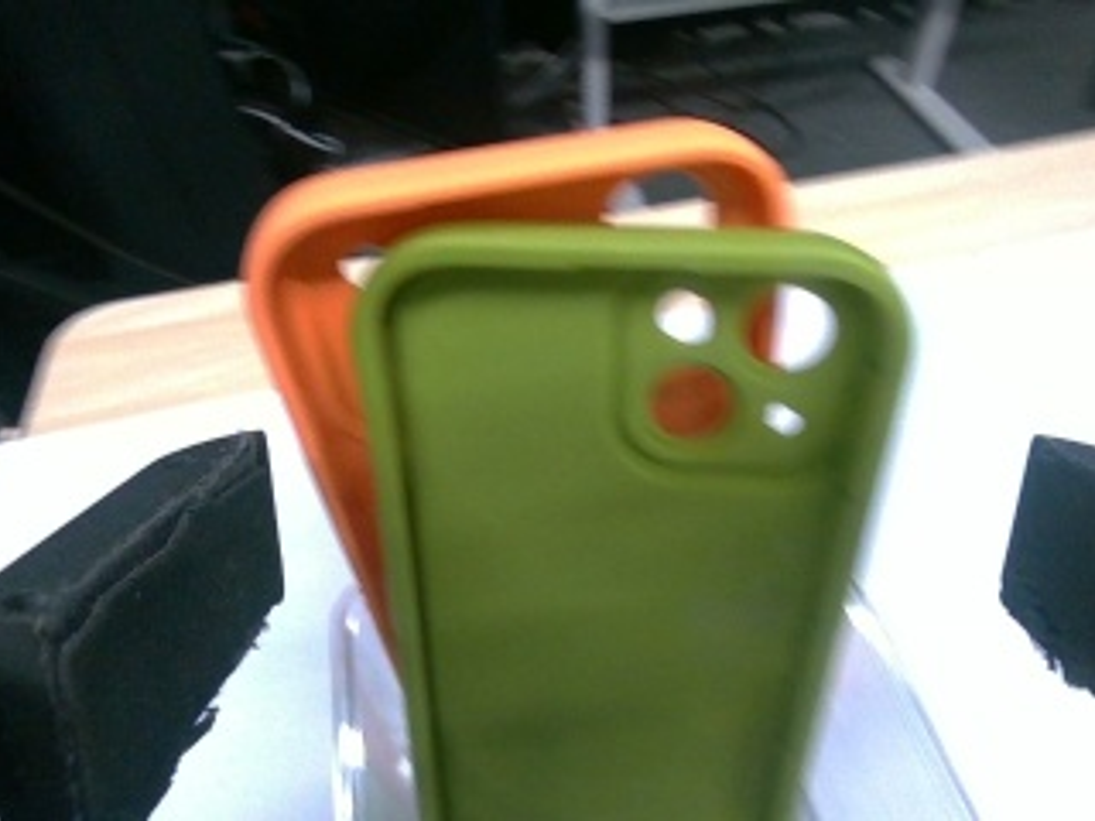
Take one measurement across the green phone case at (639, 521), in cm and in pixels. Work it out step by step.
True size ≈ 7.1 cm
Edges: (381, 521), (860, 521)
Apparent size = 860 - 381 = 479 px
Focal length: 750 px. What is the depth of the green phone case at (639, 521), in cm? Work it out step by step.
Distance from the camera = focal length × true size / apparent size = 750 × 7.1 / 479 = 11.1 cm
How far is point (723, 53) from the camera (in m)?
1.812
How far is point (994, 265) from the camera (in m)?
0.308
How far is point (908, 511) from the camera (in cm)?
23.6
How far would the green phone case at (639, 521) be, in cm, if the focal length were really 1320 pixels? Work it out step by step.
Distance from the camera = focal length × true size / apparent size = 1320 × 7.1 / 479 = 19.6 cm
